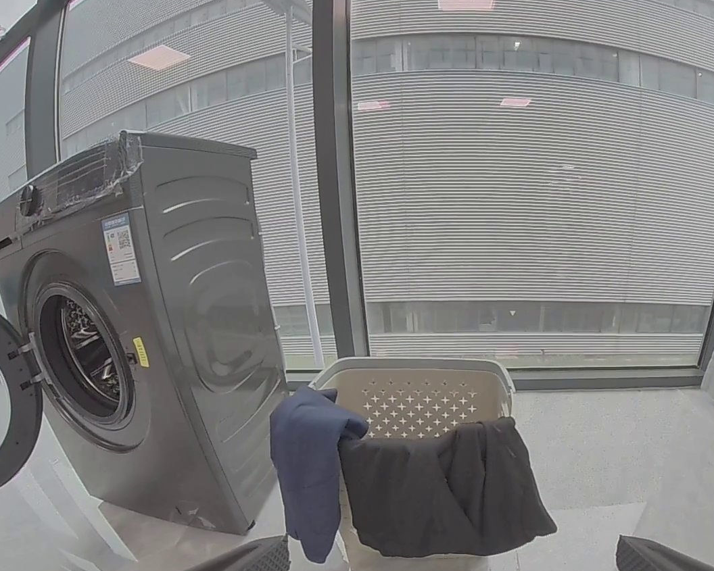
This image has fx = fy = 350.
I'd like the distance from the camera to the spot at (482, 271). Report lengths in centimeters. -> 119.5
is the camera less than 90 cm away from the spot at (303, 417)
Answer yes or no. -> Yes
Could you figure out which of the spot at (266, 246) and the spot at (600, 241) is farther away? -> spot at (266, 246)
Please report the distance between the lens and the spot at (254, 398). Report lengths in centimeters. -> 82.0
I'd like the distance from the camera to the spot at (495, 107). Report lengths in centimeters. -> 107.1
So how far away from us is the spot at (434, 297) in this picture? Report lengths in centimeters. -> 125.7
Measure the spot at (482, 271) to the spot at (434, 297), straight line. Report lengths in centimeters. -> 19.5
